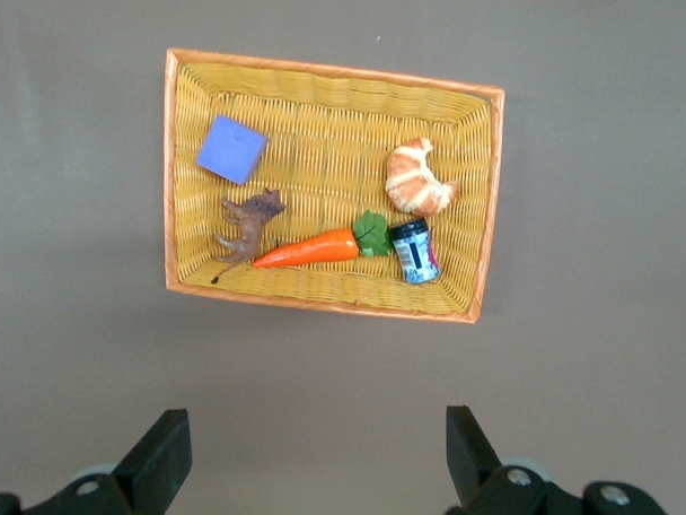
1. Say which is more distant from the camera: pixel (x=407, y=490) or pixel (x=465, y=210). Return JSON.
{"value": "pixel (x=407, y=490)"}
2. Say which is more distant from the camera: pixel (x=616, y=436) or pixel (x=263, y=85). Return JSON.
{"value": "pixel (x=616, y=436)"}
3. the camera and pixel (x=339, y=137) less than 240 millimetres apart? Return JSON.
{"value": false}
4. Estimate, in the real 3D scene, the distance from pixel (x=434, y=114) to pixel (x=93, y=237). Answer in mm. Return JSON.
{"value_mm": 484}
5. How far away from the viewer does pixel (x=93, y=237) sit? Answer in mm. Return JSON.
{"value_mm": 595}
